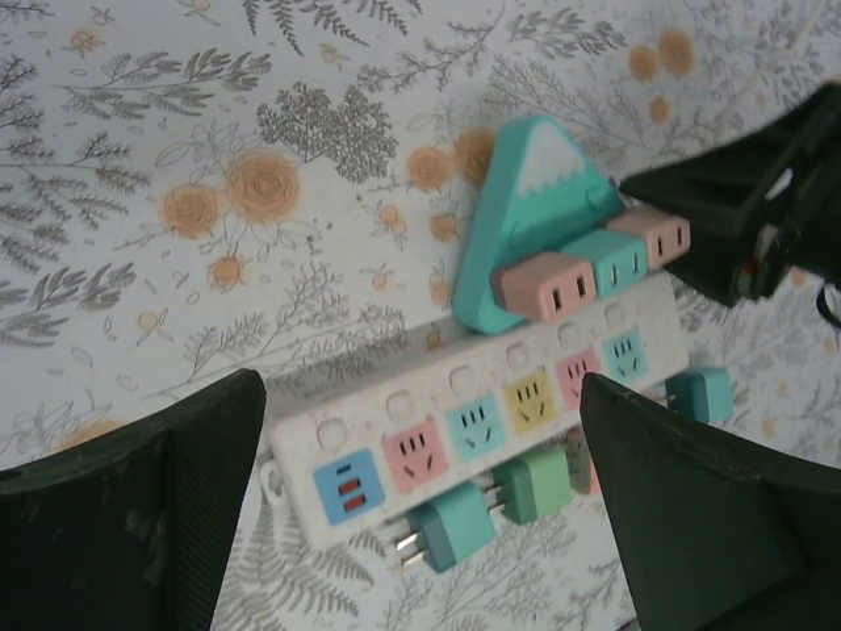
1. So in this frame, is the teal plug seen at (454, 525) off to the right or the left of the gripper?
right
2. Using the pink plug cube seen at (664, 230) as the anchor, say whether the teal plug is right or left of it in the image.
left
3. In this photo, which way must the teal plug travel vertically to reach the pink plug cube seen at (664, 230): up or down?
up
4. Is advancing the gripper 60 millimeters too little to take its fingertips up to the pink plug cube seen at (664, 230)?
yes
